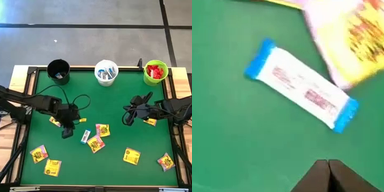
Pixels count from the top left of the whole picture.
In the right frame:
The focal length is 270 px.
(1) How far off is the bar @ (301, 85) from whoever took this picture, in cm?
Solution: 22 cm.
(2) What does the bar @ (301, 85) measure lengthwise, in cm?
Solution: My estimate is 10 cm.
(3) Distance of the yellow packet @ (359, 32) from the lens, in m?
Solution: About 0.23 m.
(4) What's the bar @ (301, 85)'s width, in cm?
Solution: Something like 3 cm.
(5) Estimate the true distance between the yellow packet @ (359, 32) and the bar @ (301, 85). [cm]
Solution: ~7 cm
